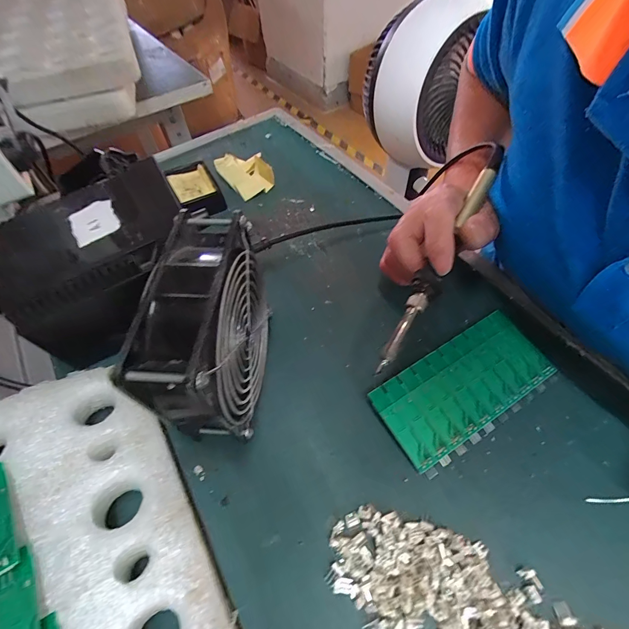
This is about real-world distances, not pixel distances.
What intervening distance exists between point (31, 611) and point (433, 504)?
218mm

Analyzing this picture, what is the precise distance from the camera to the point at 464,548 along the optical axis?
204mm

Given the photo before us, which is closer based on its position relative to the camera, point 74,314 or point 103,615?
point 103,615

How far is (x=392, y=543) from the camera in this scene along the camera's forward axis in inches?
8.09

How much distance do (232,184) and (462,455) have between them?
1.215 ft

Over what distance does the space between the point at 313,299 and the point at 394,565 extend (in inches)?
8.11

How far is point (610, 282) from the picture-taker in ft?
0.649

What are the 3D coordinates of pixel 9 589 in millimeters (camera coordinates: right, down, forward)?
(-141, 127, 154)

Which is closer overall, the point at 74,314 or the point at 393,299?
the point at 74,314

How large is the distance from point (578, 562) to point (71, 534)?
29.6 centimetres

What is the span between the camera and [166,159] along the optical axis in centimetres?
44.1

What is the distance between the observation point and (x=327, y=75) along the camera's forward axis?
1940 mm

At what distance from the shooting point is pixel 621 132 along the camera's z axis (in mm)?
158

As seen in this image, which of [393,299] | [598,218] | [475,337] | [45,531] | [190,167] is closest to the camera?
[45,531]

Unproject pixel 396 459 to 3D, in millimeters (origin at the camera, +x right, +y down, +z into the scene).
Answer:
(58, 103, 237)

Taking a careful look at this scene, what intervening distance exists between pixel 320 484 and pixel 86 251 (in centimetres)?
23.4

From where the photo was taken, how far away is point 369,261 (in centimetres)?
33.8

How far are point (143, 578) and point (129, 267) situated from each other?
0.607 feet

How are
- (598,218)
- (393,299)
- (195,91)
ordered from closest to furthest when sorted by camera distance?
(598,218) < (393,299) < (195,91)

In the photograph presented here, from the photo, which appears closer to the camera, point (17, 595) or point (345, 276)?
point (17, 595)

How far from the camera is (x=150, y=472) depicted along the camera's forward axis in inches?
8.12

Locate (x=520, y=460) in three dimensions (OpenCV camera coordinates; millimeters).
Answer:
(144, 102, 234)

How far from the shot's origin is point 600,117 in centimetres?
15.9
